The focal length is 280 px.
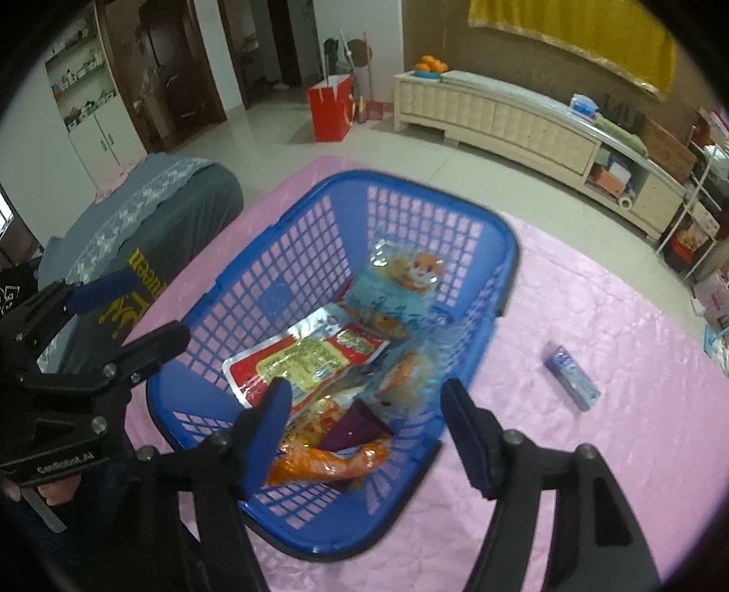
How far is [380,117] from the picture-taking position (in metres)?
1.59

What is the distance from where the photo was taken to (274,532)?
0.09 meters

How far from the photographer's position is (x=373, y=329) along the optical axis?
0.27 m

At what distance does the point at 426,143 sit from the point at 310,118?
97.5 centimetres

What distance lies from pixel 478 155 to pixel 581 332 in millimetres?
1366

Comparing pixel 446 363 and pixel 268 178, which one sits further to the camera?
pixel 268 178

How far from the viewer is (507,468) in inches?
2.44

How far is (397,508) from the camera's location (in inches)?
3.91

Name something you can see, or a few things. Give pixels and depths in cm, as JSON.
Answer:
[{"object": "orange packet", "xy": [327, 461], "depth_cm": 16.0}]

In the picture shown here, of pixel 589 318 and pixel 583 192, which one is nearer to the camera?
pixel 589 318

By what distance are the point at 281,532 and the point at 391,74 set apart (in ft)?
7.04

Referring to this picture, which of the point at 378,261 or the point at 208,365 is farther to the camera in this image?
the point at 378,261

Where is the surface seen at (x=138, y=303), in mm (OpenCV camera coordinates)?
(-535, -12, 501)

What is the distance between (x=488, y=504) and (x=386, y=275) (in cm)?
23.1

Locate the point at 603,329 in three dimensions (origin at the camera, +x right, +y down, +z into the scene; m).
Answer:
(0.303, 0.026, 0.258)

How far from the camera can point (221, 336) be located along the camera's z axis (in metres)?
0.20

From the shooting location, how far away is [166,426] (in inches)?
4.82

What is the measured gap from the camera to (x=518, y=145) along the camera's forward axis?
1101 millimetres
